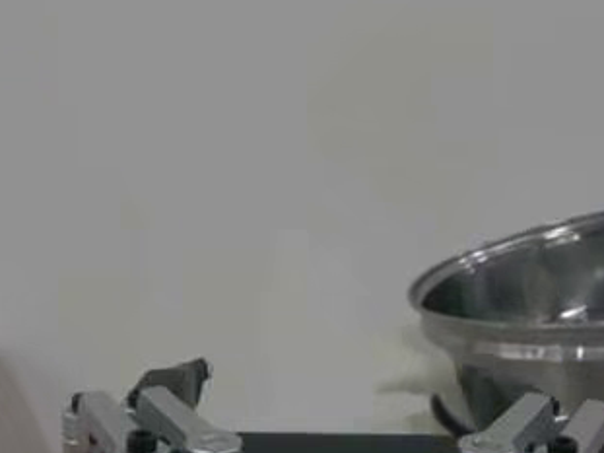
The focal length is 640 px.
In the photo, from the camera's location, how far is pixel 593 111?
0.651 m

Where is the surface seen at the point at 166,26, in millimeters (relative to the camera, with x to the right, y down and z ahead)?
(-147, -216, 689)

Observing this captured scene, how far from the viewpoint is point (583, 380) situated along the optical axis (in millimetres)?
282

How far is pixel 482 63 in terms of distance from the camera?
658 millimetres

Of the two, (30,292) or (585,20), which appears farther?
(30,292)

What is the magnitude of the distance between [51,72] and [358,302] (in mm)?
424

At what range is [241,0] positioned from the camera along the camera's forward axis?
2.226 feet

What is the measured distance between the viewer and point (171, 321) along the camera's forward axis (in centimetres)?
72.8

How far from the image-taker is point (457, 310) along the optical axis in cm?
45.0

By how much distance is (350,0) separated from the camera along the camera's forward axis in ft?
2.186

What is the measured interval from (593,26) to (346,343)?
42.0 cm

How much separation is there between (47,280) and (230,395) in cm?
24.7

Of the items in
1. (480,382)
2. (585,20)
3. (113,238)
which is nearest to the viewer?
(480,382)

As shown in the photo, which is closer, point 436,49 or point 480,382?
point 480,382

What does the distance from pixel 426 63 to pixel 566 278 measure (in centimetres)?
28.0

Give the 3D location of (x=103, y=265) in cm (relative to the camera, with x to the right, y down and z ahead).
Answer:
(-22.5, 4.4, 72.8)

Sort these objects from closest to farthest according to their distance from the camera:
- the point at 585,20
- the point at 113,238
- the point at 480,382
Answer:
the point at 480,382 → the point at 585,20 → the point at 113,238

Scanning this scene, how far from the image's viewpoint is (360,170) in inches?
27.00

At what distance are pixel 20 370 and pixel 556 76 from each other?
68.2 centimetres

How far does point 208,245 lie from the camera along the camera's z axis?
71.3 cm

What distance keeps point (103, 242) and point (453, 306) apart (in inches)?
16.99

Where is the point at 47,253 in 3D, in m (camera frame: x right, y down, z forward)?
(-0.291, 0.031, 0.733)

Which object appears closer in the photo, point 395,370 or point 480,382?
point 480,382
